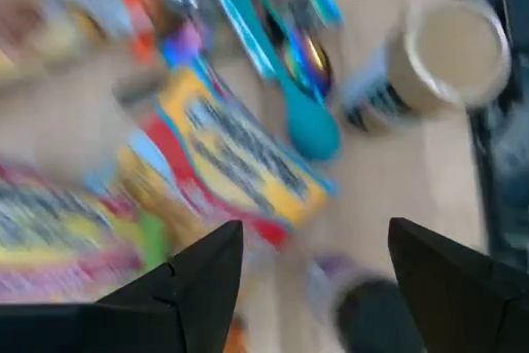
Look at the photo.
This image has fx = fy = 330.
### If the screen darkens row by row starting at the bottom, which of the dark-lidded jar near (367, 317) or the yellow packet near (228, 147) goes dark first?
the dark-lidded jar

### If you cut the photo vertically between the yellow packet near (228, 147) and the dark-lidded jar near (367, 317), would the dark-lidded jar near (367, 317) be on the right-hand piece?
yes

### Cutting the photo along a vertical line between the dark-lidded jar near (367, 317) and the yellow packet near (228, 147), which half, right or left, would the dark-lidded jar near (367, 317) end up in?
right

